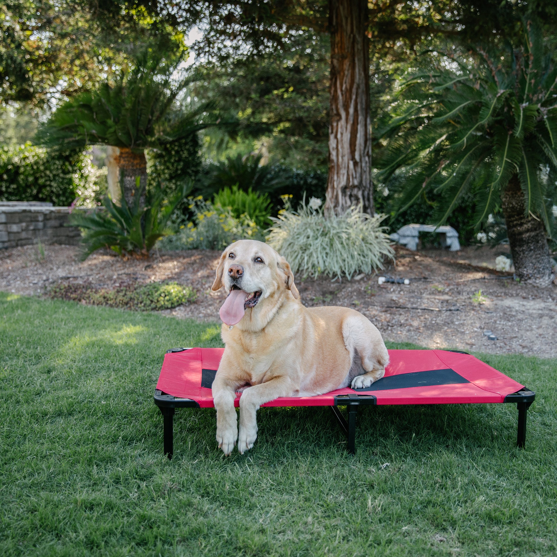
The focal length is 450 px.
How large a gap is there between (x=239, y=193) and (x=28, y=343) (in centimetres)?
618

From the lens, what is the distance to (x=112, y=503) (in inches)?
90.9

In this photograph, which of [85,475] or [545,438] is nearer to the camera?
[85,475]

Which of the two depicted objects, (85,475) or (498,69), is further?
(498,69)

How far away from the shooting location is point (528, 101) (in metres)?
6.11

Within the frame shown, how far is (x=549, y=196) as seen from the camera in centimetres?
646

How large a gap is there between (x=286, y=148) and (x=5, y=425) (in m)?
10.9

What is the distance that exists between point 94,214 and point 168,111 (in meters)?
2.86

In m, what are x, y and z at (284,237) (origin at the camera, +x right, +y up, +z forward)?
(0.10, 0.67, 7.46)

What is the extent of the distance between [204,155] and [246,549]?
1270cm

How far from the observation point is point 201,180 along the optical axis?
39.8 feet

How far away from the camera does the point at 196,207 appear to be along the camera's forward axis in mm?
11938

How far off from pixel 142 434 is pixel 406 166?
659 cm

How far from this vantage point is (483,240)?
35.1 ft

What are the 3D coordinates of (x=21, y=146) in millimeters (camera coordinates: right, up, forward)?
(-6715, 3439, 11844)

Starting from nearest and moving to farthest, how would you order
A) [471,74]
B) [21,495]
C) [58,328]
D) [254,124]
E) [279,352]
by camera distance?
[21,495] < [279,352] < [58,328] < [471,74] < [254,124]

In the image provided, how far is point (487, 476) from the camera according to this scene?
2676 mm

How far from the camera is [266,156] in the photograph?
68.6 feet

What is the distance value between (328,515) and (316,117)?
33.2ft

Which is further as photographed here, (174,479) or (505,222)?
(505,222)

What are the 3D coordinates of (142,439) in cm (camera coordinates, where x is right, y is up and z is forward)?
(-89, -106, 297)

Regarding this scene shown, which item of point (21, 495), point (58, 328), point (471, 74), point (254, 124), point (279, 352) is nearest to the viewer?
point (21, 495)

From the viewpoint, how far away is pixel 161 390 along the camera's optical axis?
2.83 m
